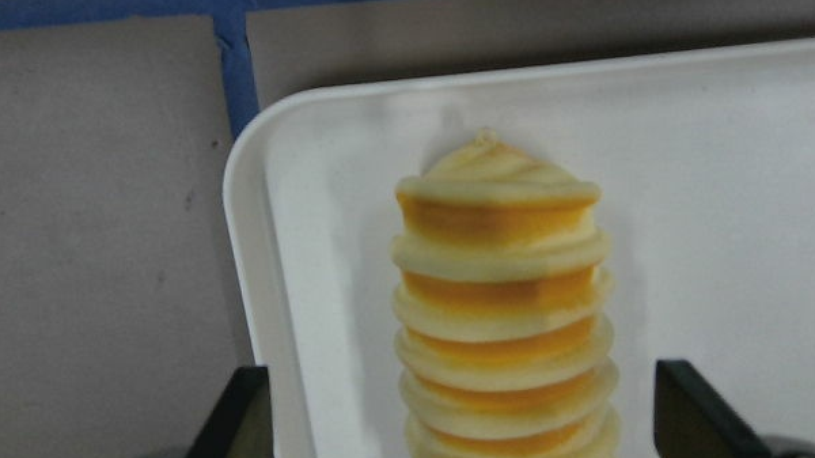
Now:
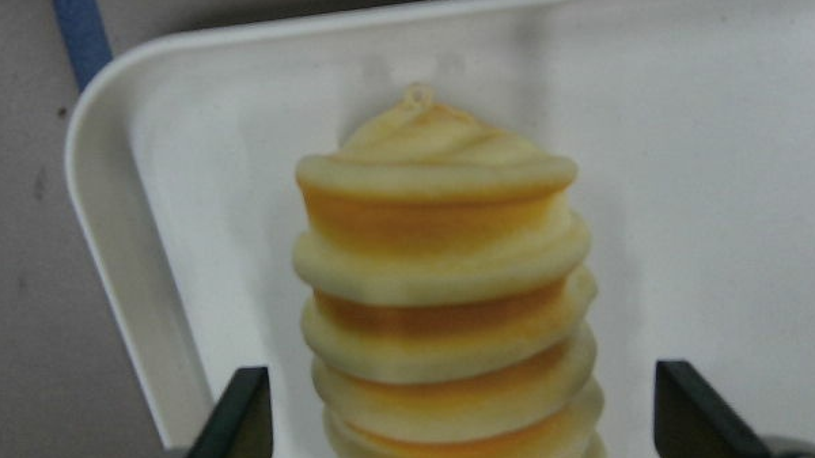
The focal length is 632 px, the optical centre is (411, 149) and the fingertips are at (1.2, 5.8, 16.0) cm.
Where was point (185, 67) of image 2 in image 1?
[315, 113]
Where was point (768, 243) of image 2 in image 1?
[744, 258]
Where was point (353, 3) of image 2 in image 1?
[440, 71]
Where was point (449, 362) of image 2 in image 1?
[509, 326]
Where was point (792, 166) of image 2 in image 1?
[759, 198]
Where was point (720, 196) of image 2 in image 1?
[706, 219]
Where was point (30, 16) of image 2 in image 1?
[202, 74]
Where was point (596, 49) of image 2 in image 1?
[613, 107]
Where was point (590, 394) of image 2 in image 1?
[609, 366]
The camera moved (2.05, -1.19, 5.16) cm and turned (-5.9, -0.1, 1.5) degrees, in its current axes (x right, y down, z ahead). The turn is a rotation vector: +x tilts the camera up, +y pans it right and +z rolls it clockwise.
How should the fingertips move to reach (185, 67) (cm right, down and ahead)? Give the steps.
Match in image 1: (315, 113)
Lens distortion: small
Without the rotation = (315, 113) rotated by (5.9, 0.1, -1.5) degrees = (313, 50)
Shift in x = 313 - 185 = 128 px
Pixels from centre = 313 - 411 = -98 px
Depth = (focal length · move right - pixels from centre · move ahead) / shift = (632 · 2.05 - (-98) · 5.16) / 128 = (1295.6 - (-505.68)) / 128 = 1801.28 / 128 = 14.1 cm
Right of the camera = (x - centre x) · depth / focal length = (185 - 411) · 14.1 / 632 = -5.0 cm
Down from the camera = (y - centre y) · depth / focal length = (67 - 149) · 14.1 / 632 = -1.8 cm
From the fingertips = (right, down, depth) - fingertips = (-5.0, -1.8, 14.1) - (1.2, 5.8, 16.0) = (-6.2, -7.6, -1.9) cm
Would the fingertips close on that exact spot? no
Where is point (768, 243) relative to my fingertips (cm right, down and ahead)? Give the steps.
Match in image 1: (744, 258)
Lens distortion: small
Without the rotation = (744, 258) rotated by (5.9, 0.1, -1.5) degrees = (743, 183)
Shift in y = 183 - 243 = -60 px
Pixels from centre = 183 - 149 = 34 px
Depth = (focal length · move down - pixels from centre · move ahead) / shift = (632 · (-1.19) - 34 · 5.16) / (-60) = (-752.08 - 175.44) / (-60) = -927.52 / (-60) = 15.5 cm
Right of the camera = (x - centre x) · depth / focal length = (768 - 411) · 15.5 / 632 = 8.8 cm
Down from the camera = (y - centre y) · depth / focal length = (243 - 149) · 15.5 / 632 = 2.3 cm
From the fingertips = (right, down, depth) - fingertips = (8.8, 2.3, 15.5) - (1.2, 5.8, 16.0) = (7.6, -3.5, -0.5) cm
Would the fingertips close on that exact spot? no
